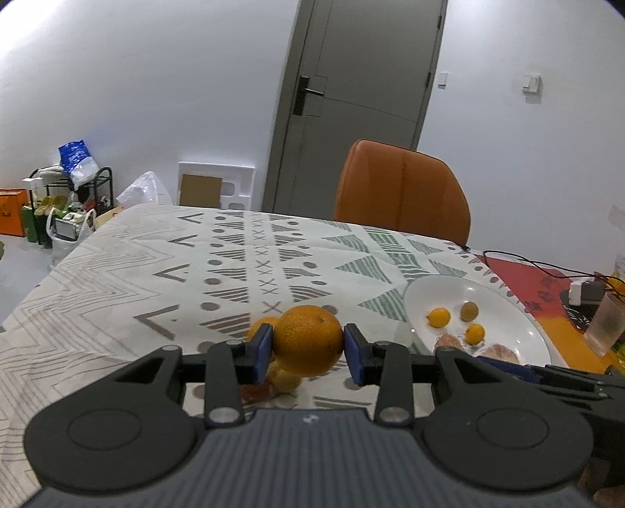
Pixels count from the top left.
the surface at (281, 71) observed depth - 135 centimeters.
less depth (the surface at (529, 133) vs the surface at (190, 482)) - The surface at (190, 482).
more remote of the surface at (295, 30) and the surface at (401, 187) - The surface at (295, 30).
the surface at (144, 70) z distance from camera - 119 centimeters.
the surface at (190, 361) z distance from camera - 9 centimeters.
